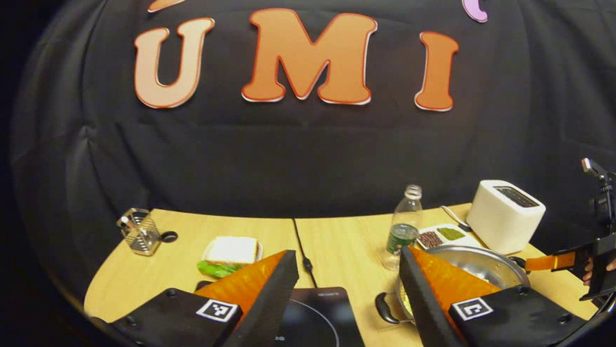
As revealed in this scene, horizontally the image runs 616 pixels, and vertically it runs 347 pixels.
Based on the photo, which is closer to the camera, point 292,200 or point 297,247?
point 297,247

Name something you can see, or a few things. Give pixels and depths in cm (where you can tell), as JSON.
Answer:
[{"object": "wire basket", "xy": [138, 232]}, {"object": "sandwich", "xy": [230, 251], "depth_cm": 45.9}, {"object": "desk", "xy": [342, 240], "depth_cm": 56.6}]

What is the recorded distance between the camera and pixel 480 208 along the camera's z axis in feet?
1.560

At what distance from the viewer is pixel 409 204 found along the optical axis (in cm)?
39.2

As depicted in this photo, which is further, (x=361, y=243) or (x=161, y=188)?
(x=161, y=188)

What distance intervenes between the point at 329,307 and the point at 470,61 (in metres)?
0.834

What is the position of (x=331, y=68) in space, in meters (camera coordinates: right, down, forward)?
(0.056, -0.318, 0.543)

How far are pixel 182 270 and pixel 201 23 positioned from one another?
2.466 feet

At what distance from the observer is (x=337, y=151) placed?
2.112 ft

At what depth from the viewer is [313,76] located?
1.819 feet

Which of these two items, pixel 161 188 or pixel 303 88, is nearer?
pixel 303 88

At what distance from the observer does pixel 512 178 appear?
61.6 cm

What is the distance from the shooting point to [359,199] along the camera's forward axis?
2.321 feet

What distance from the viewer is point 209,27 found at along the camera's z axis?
486 millimetres

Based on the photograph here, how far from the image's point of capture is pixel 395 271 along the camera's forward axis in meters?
0.440

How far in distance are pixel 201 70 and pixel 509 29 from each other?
3.639ft

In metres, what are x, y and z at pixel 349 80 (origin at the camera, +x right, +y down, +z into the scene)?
(0.108, -0.285, 0.555)

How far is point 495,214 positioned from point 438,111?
0.383 meters
